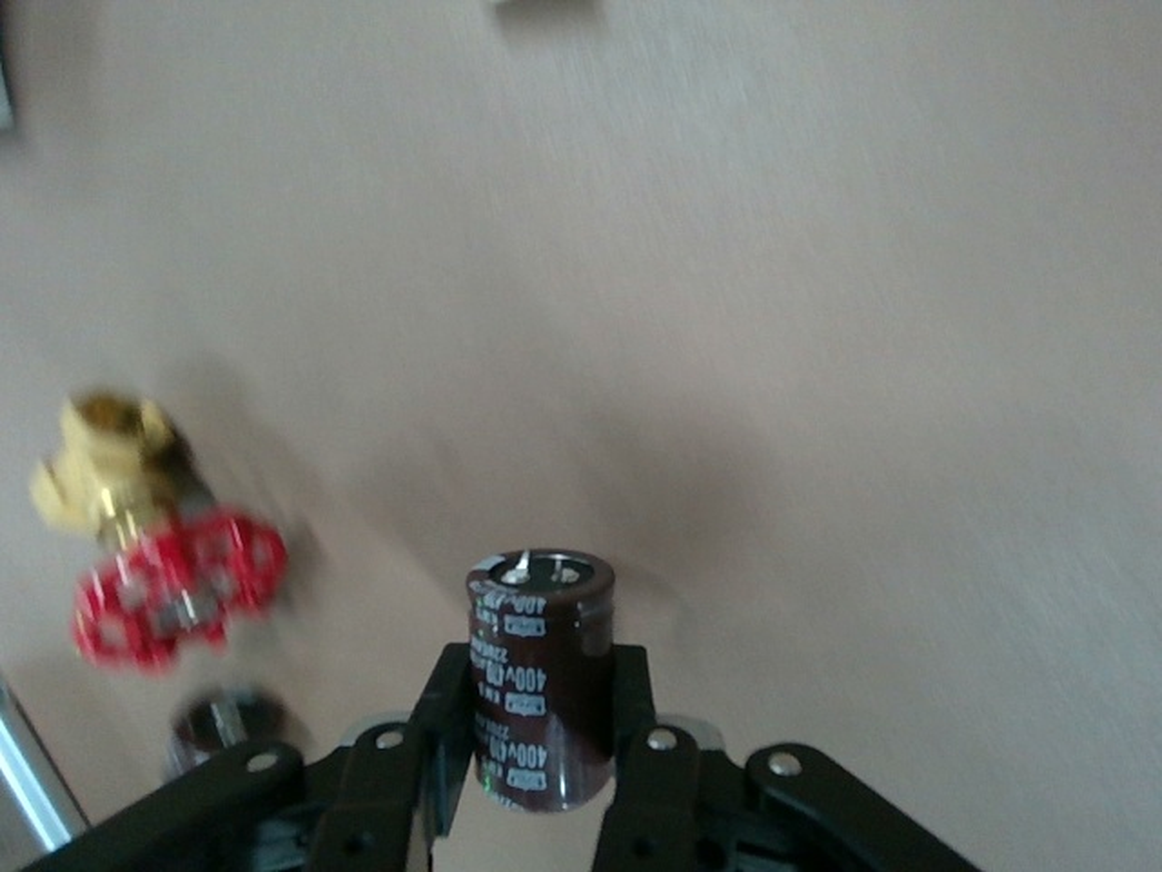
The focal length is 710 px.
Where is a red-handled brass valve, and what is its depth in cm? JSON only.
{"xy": [157, 545], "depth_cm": 16.3}
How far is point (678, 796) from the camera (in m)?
0.10
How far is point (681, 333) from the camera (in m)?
0.16
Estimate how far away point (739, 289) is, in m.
0.16
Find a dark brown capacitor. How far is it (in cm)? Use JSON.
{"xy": [540, 663], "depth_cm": 13.0}
